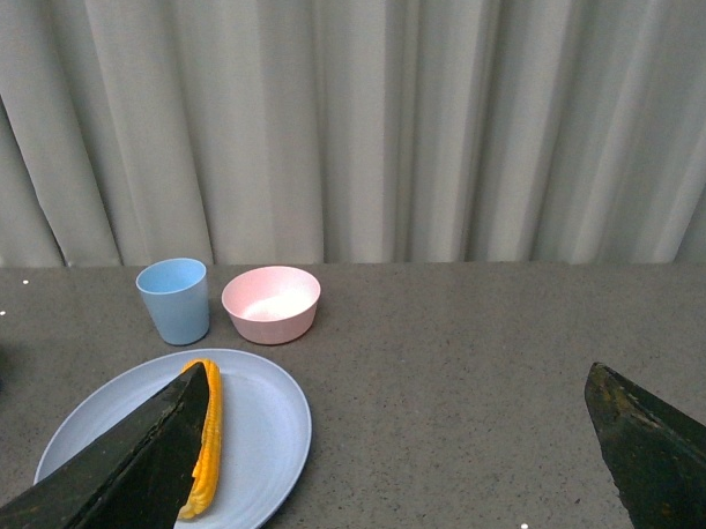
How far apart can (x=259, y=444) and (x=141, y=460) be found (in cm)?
36.0

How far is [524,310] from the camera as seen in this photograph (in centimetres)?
59.9

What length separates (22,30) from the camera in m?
0.521

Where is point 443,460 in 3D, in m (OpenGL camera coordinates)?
(0.078, -0.170, -0.396)

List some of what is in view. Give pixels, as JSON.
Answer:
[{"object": "corn", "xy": [207, 452]}]

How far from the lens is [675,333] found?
553 mm

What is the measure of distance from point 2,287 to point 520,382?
2.318ft

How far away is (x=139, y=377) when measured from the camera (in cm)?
45.4

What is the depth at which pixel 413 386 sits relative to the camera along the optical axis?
18.69 inches

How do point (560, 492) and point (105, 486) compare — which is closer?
point (105, 486)

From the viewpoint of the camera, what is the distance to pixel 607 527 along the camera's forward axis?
343mm

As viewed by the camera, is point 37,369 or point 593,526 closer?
point 593,526

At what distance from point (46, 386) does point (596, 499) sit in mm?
537

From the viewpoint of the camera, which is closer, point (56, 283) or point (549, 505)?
point (549, 505)

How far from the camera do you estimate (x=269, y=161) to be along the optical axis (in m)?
0.616

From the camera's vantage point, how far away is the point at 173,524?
0.084 meters

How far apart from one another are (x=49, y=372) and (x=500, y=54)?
0.667 meters

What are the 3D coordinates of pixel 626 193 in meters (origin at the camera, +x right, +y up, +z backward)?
(0.401, 0.104, -0.672)
